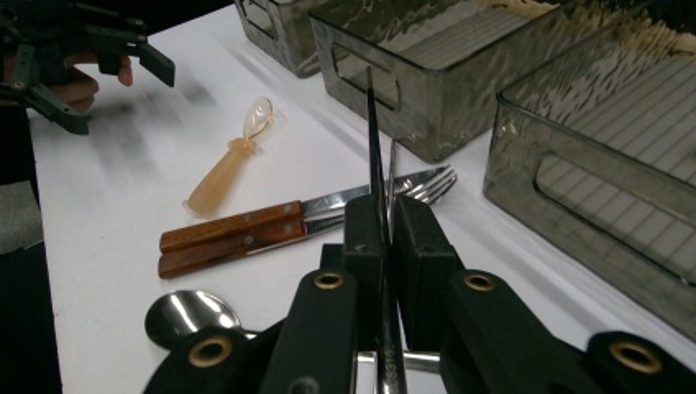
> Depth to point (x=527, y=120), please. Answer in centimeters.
It's about 17.5cm away.
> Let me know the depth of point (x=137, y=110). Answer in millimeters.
Close to 385mm.
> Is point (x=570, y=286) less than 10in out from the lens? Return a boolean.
true
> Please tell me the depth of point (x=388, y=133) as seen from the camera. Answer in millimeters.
Roughly 289mm.
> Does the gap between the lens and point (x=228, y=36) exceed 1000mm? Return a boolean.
false
